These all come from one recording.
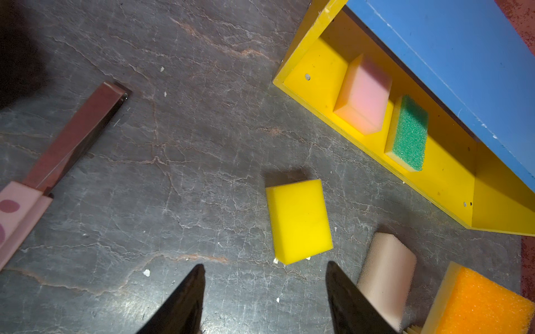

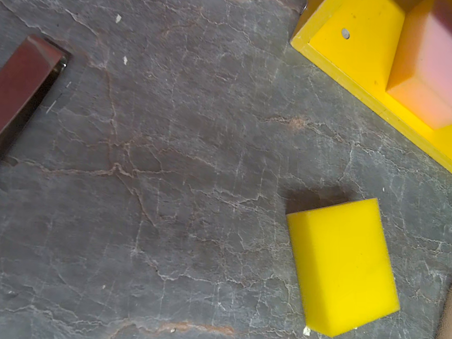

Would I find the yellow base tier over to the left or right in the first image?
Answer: Right
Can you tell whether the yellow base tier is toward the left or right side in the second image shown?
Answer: Right
